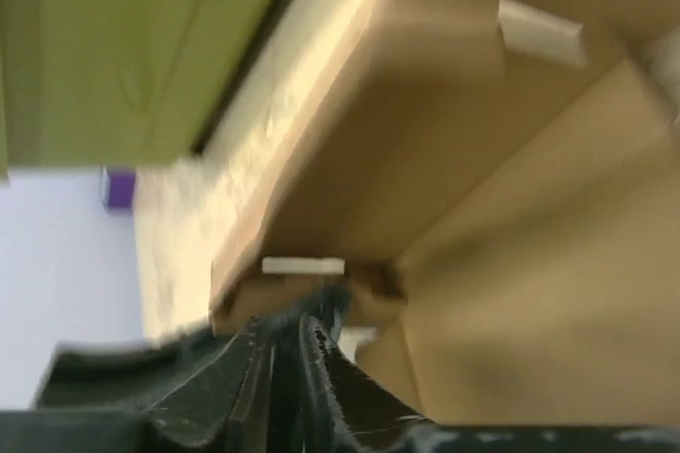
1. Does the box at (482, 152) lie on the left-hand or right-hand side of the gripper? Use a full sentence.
The lateral correction needed for the box at (482, 152) is to the right.
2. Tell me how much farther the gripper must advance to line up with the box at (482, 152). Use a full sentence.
The approach depth from the fingertips to the box at (482, 152) is about 0.05 m.
